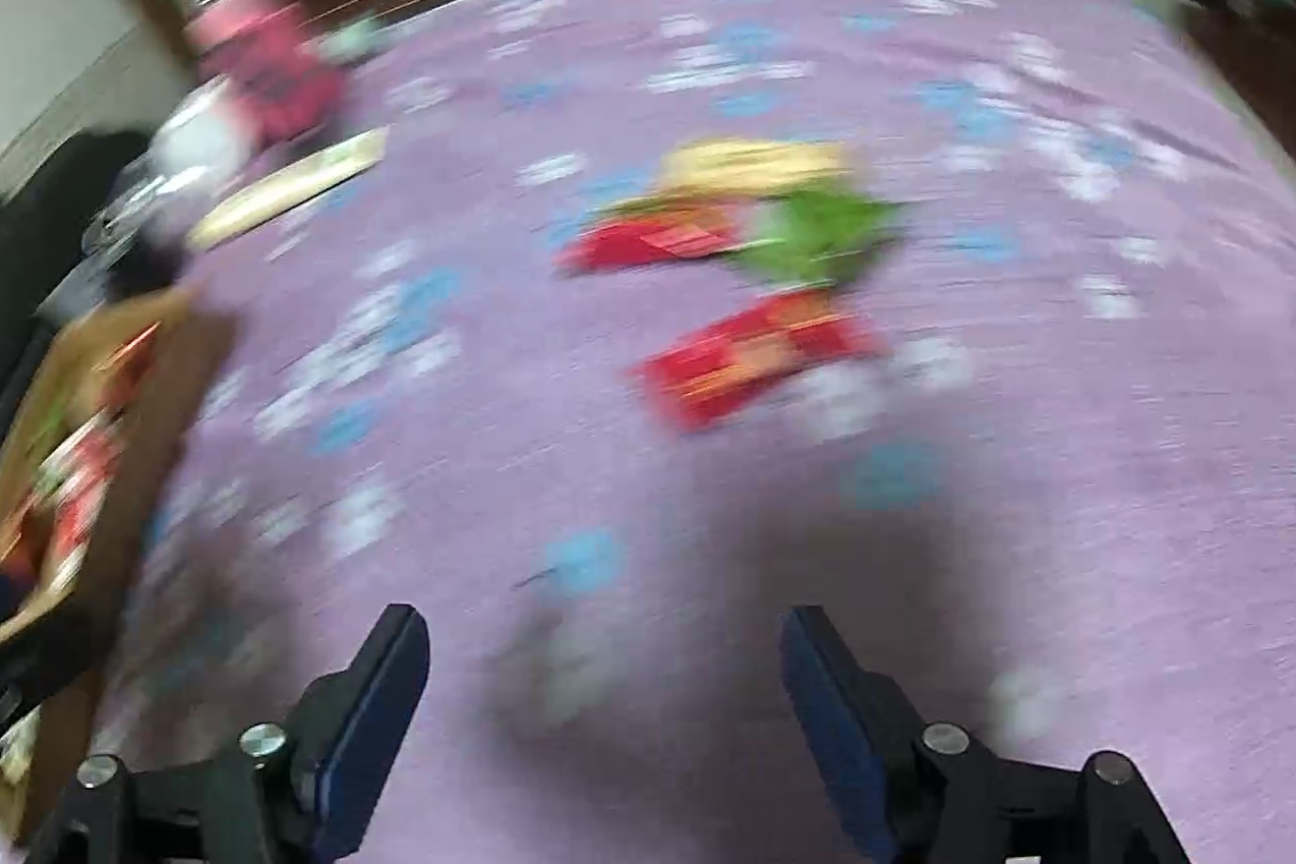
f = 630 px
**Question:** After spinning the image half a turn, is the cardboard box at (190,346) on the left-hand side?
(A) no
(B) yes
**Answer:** (A)

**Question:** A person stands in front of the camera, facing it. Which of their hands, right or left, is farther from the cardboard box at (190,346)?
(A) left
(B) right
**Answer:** (A)

